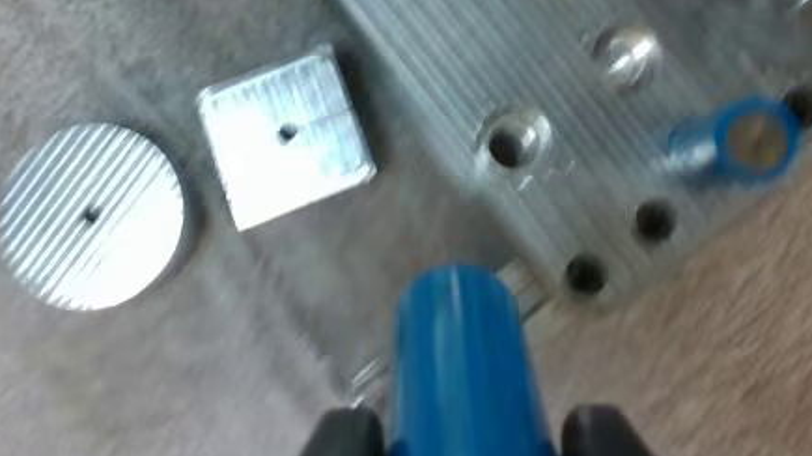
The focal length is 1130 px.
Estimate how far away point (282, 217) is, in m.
0.344
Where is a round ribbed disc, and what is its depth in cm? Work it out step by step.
Position in the image: (94, 215)
Opposite edges: (15, 275), (168, 161)
Size in pixels = √((168 - 15)² + (275 - 161)²) = 191 px
Actual size ≈ 5.2 cm
Distance = focal length · actual size / size in pixels = 1130 · 5.2 / 191 = 30.8 cm
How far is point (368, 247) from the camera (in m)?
0.345
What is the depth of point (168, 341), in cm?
34.2
